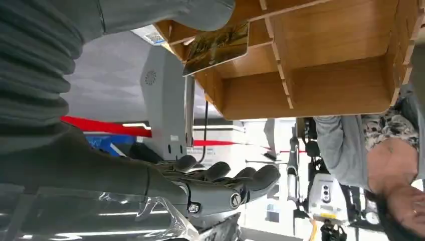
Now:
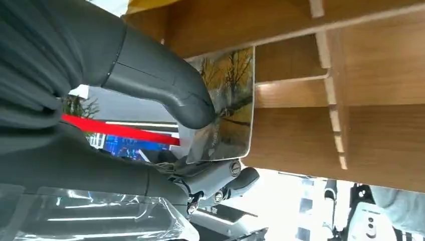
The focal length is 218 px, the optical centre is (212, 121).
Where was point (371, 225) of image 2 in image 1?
[326, 192]
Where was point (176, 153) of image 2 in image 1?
[149, 145]
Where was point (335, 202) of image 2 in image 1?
[296, 177]
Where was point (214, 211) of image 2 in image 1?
hidden
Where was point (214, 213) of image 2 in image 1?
hidden
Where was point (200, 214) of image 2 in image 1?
hidden
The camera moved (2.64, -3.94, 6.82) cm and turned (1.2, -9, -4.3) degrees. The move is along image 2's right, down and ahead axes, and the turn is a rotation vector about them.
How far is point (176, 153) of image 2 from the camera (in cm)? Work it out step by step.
Match in image 1: (149, 145)
Lens distortion: small
Corrected for the turn = (149, 145) rotated by (-1.2, 9, 4.3) degrees = (183, 145)
Shift in y = 145 - 153 = -8 px, too small to triangulate
Estimated depth ~ 119.4 cm
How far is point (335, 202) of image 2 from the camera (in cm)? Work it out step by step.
Match in image 1: (296, 177)
Lens distortion: small
Corrected for the turn = (296, 177) rotated by (-1.2, 9, 4.3) degrees = (334, 194)
Shift in y = 194 - 202 = -8 px, too small to triangulate
Estimated depth ~ 169.8 cm
